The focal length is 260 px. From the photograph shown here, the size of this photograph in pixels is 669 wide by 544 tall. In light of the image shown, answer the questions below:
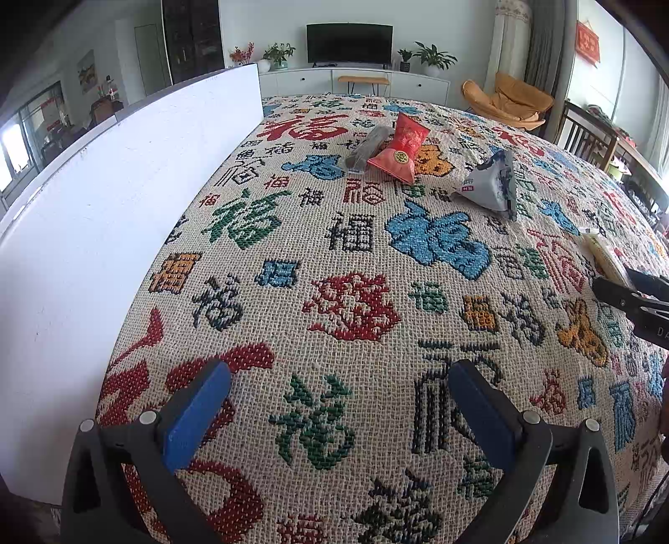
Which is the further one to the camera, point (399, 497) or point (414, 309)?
point (414, 309)

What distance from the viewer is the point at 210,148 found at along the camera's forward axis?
20.5 cm

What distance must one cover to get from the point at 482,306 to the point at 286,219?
13.9 cm

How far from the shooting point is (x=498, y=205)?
173mm

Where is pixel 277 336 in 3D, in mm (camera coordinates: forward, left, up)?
(122, 30, -23)

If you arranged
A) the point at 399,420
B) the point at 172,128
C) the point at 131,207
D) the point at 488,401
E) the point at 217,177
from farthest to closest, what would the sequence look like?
the point at 217,177
the point at 172,128
the point at 131,207
the point at 399,420
the point at 488,401

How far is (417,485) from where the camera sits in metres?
0.079

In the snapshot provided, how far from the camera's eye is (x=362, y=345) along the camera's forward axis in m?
0.119

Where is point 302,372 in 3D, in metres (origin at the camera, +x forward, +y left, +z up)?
(0.111, 0.016, -0.038)

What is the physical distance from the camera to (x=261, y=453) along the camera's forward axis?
8.8 centimetres

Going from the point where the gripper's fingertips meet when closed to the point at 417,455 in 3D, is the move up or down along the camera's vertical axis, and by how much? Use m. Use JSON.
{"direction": "down", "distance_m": 0.035}

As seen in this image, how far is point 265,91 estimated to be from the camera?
212.2cm

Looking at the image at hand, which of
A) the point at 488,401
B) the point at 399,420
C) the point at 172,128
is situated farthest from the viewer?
the point at 172,128

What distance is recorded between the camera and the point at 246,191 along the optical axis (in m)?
0.200

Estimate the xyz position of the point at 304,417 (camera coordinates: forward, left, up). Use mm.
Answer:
(99, 14, -55)

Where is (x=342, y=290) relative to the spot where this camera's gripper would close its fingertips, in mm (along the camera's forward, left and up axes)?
(8, -2, 34)

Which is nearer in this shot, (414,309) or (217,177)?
(414,309)

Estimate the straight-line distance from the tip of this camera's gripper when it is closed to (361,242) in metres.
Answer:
0.072

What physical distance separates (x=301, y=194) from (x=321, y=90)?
2744mm

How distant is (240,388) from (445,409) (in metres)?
0.093

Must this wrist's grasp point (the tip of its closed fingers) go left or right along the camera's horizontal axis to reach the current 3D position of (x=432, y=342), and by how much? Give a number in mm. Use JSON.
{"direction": "right", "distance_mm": 47}

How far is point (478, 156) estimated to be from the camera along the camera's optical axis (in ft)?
0.849

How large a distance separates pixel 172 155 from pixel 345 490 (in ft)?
0.780

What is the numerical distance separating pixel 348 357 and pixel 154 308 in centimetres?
12.1

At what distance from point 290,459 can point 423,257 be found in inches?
5.20

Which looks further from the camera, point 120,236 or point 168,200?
point 168,200

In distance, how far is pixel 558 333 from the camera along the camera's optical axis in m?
0.114
